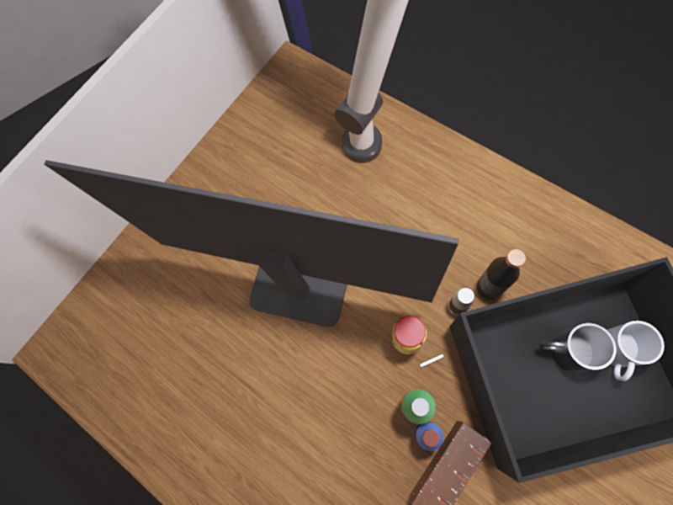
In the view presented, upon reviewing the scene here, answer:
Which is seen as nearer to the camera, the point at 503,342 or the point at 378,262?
the point at 378,262

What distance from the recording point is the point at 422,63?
2195mm

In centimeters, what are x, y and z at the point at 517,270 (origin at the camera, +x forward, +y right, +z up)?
(88.7, 34.9, -3.5)

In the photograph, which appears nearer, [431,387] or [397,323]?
[397,323]

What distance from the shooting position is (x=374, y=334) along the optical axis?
41.23 inches

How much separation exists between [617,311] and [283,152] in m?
0.88

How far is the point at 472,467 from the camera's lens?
864 mm

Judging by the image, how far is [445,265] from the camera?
0.67 meters

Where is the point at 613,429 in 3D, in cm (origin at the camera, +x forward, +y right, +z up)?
(93.6, 56.3, -35.9)

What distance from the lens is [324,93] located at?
1.26m

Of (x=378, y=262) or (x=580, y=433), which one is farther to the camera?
(x=580, y=433)

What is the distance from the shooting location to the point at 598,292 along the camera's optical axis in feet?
3.35

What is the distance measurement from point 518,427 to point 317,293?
0.52m

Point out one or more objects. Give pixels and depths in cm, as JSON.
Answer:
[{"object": "monitor", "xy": [277, 243], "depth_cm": 78.4}, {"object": "jar", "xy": [409, 334], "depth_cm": 91.1}, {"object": "mug", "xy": [584, 348], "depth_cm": 98.5}, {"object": "bottle", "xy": [461, 301], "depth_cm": 93.7}]

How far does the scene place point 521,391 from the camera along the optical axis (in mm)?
976

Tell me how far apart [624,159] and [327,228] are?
182.6 cm

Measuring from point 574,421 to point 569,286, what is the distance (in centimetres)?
29.8

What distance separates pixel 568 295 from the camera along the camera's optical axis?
99.4cm
